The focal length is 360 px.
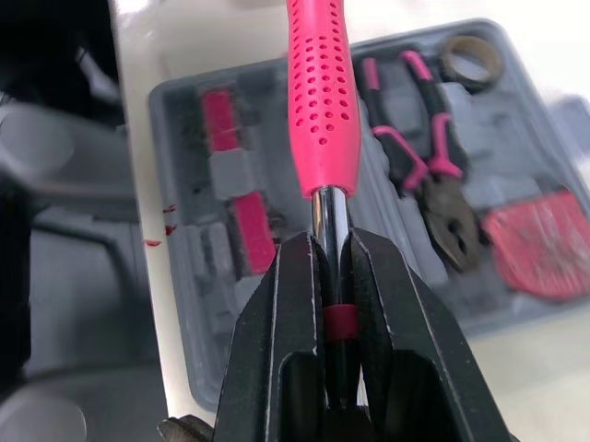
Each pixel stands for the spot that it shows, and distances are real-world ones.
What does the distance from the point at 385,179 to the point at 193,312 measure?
133mm

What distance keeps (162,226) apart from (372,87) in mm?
159

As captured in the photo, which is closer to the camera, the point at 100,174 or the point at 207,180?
the point at 207,180

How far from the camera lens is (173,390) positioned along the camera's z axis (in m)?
0.197

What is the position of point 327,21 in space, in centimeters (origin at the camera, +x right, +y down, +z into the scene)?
(1.1, -6.9, 12.4)

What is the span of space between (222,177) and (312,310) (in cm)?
16.5

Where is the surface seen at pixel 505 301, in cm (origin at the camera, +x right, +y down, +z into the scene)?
(11.4, 4.4, 19.5)

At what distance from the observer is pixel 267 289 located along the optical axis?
0.069m

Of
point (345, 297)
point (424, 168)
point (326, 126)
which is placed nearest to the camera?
point (345, 297)

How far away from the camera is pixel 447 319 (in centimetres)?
6.2

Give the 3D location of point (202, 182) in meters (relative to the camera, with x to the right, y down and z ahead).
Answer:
(-0.057, -0.023, 0.222)

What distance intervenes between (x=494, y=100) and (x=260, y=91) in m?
0.156

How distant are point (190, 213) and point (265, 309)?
0.528 feet

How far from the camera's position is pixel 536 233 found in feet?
0.665

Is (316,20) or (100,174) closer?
(316,20)

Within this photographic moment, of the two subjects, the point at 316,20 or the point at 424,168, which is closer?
the point at 316,20

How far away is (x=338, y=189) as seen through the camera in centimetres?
9.6

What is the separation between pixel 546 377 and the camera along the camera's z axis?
0.197m

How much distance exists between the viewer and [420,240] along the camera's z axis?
0.205 metres

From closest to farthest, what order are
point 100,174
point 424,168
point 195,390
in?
point 195,390, point 424,168, point 100,174

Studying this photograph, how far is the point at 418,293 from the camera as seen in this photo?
0.065 m

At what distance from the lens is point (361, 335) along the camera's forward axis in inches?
2.80

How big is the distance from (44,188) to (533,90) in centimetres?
38.4
